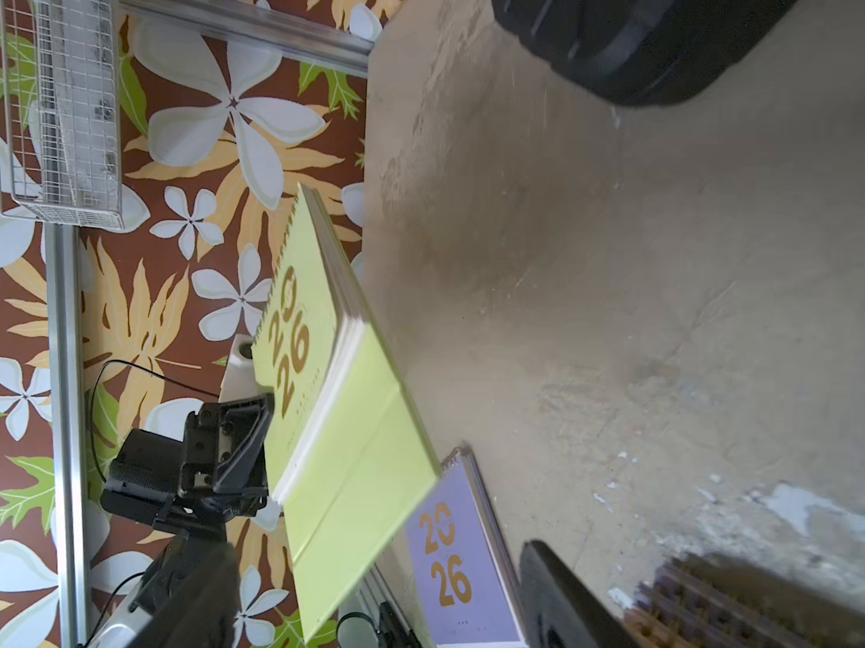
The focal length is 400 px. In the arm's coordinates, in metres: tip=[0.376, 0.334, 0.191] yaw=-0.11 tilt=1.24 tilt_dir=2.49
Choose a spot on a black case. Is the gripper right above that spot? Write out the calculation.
Black case: at (644, 44)
Where the gripper would land: (791, 483)
Offset right in the image ≈ -0.011 m
Offset up in the image ≈ 0.161 m
Image right, in the arm's axes = (cos(yaw), sin(yaw)) = (cos(-0.11), sin(-0.11)) = (0.994, -0.110)
Image up, in the arm's axes = (-sin(yaw), cos(yaw)) = (0.110, 0.994)
Move = offset right × image right + offset up × image up = -0.011 × (0.994, -0.110) + 0.161 × (0.110, 0.994) = (0.007, 0.161) m
New position = tip + move = (0.376, 0.334) + (0.007, 0.161) = (0.383, 0.495) m
Distance to move = √(0.007² + 0.161²) = 0.161 m
Lined up (within 0.02 m)? 0.161 ≥ 0.02, so no
